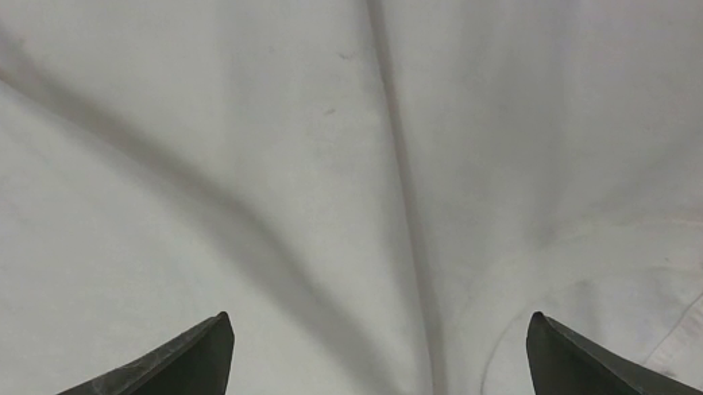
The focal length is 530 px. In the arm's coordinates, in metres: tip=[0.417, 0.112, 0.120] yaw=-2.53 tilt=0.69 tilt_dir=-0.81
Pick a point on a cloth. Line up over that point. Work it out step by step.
Cloth: pixel (379, 147)
Spot straight below the gripper: (407, 261)
Gap right in the picture ≈ -0.012 m
Gap up in the picture ≈ 0.052 m
Picture right, in the arm's axes = (cos(yaw), sin(yaw)) = (cos(-2.53), sin(-2.53)) = (-0.819, -0.574)
Picture up, in the arm's axes = (-sin(yaw), cos(yaw)) = (0.574, -0.819)
Move = gap right × picture right + gap up × picture up = -0.012 × (-0.819, -0.574) + 0.052 × (0.574, -0.819) = (0.040, -0.036) m
New position = tip + move = (0.417, 0.112) + (0.040, -0.036) = (0.457, 0.076) m
Distance to move = √(0.040² + (-0.036)²) = 0.054 m
Lined up to begin with (within 0.02 m)? 0.054 ≥ 0.02, so no
